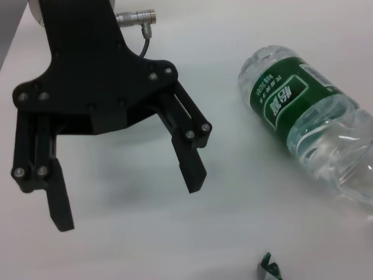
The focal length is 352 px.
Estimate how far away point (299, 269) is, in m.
0.238
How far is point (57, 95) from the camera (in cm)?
18.1
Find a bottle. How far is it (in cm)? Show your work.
Location: (309, 133)
Edges: (293, 155), (343, 93)
Size in pixels = √((343 - 293)² + (155 - 93)²) = 80 px
Physical size ≈ 5.8 cm
Distance from the camera = focal length × physical size / size in pixels = 352 × 5.8 / 80 = 25.5 cm
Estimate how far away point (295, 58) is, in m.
0.293
